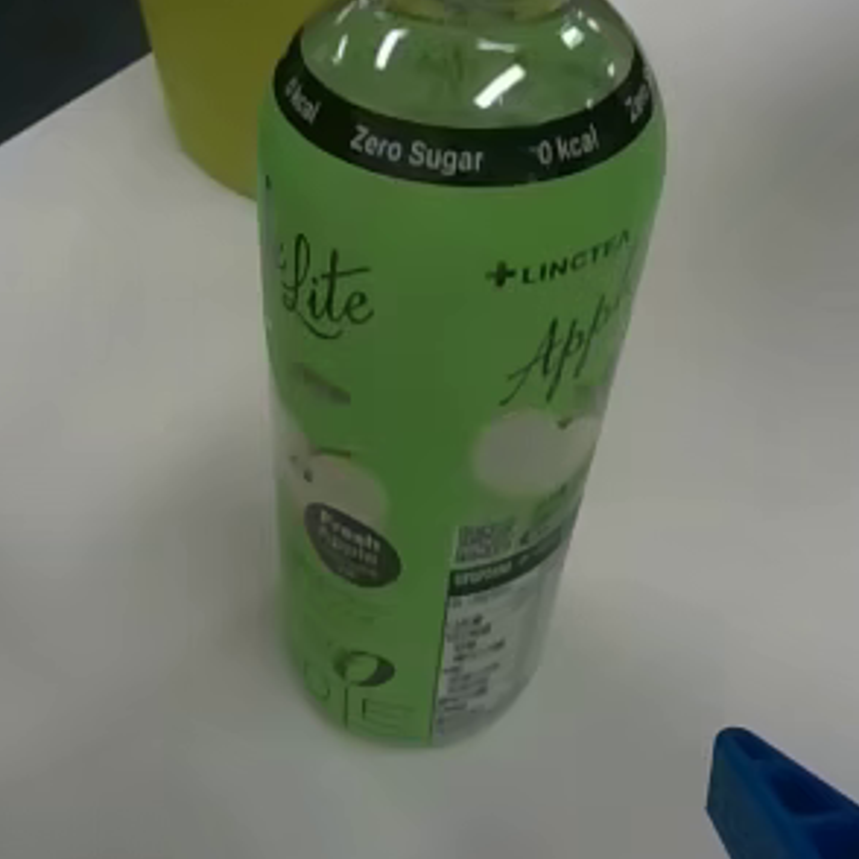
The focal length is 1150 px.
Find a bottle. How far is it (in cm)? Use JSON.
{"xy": [457, 194], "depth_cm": 15.3}
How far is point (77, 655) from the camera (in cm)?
29.3
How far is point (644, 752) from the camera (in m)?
0.271
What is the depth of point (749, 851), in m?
0.132
